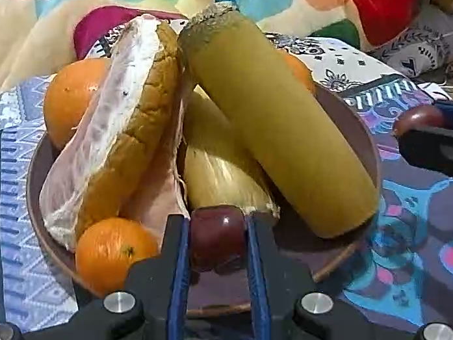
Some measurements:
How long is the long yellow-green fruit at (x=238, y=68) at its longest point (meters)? around 0.111 m
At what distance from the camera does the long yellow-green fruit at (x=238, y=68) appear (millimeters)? That's 159 mm.
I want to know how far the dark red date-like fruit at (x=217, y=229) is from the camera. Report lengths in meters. The dark red date-like fruit at (x=217, y=229) sits about 0.113 m away.
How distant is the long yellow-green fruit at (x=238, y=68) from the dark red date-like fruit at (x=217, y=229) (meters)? I get 0.070 m.
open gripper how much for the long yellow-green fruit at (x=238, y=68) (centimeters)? About 3.5 cm.
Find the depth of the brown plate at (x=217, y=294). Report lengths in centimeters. 15.5 cm or so.
